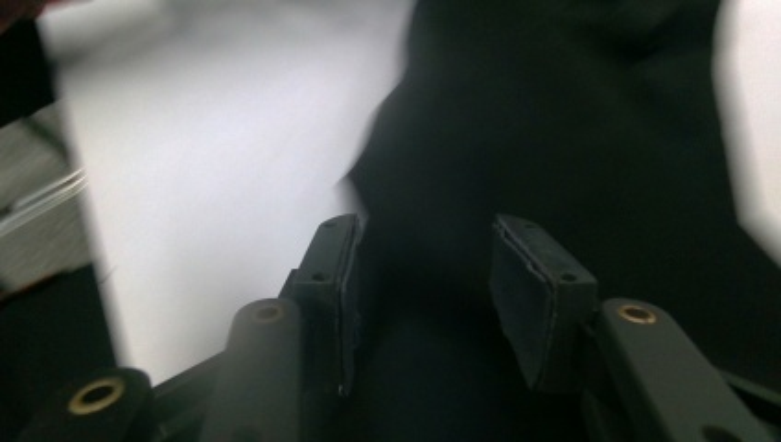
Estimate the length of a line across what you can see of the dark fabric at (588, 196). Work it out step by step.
Actual size ≈ 15.0 cm
Edges: (360, 196), (732, 196)
Apparent size = 732 − 360 = 372 px
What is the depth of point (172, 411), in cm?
6.0
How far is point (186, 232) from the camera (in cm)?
18.7
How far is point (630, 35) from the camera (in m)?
0.220
